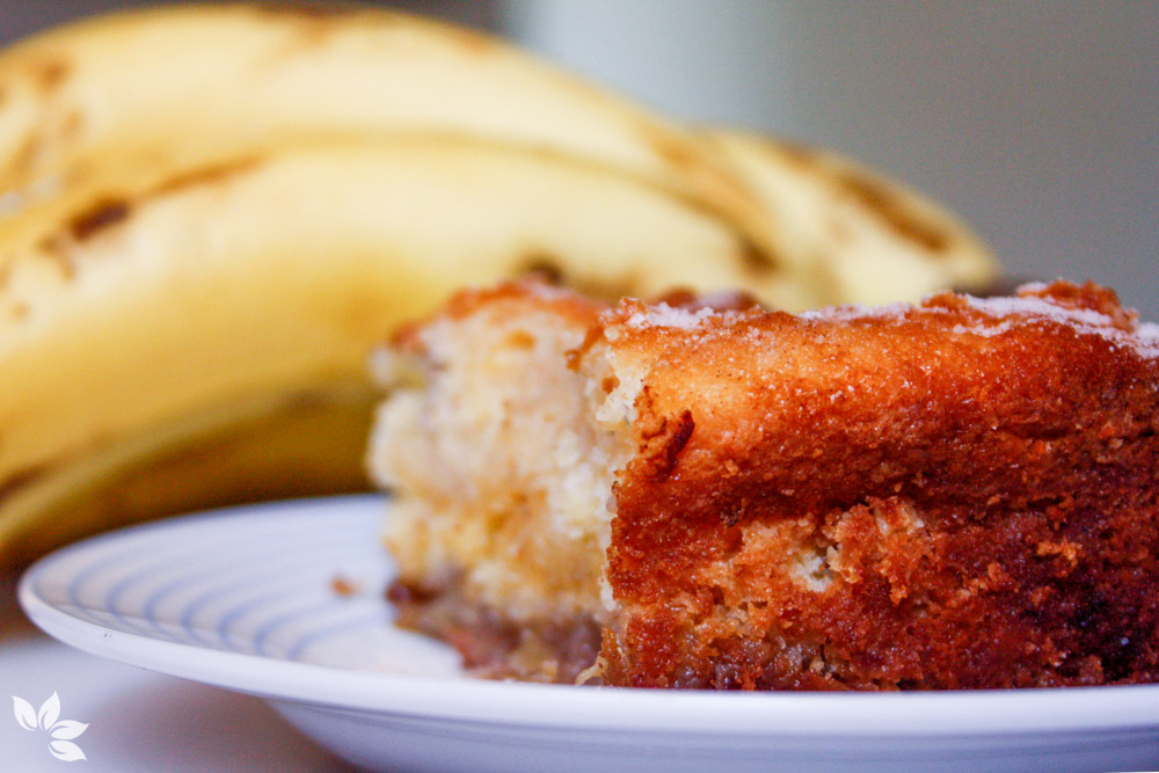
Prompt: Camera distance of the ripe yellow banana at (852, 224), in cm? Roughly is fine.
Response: It's 28 cm away.

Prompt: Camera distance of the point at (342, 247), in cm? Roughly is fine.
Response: It's 22 cm away.

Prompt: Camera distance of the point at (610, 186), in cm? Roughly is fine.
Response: It's 24 cm away.

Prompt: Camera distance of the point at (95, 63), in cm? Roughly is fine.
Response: It's 24 cm away.

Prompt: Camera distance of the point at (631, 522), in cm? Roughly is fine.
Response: It's 16 cm away.

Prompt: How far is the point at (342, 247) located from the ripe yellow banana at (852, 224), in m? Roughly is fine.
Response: Around 0.10 m.

